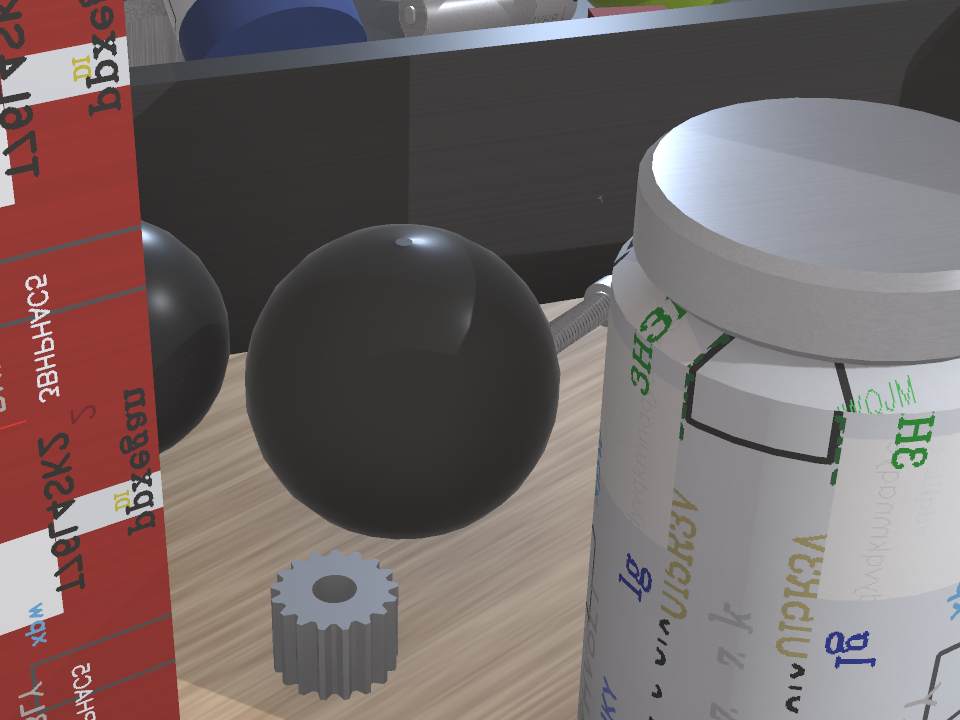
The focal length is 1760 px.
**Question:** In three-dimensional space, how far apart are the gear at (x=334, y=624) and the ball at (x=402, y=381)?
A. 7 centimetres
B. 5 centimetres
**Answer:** B.

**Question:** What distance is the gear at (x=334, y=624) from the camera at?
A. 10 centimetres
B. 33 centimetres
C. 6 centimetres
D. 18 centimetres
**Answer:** B.

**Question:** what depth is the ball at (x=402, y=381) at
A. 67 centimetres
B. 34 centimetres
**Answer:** B.

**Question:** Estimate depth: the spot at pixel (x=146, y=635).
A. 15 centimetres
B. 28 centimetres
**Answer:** B.

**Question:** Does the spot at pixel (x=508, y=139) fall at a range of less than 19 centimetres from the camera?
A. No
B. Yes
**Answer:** A.

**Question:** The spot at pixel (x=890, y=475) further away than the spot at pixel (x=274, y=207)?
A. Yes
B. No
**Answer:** B.

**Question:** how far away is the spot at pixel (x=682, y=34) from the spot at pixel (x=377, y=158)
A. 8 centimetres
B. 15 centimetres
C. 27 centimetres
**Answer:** A.

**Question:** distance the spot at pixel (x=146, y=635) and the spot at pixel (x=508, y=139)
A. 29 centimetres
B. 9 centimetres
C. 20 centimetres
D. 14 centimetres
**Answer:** C.

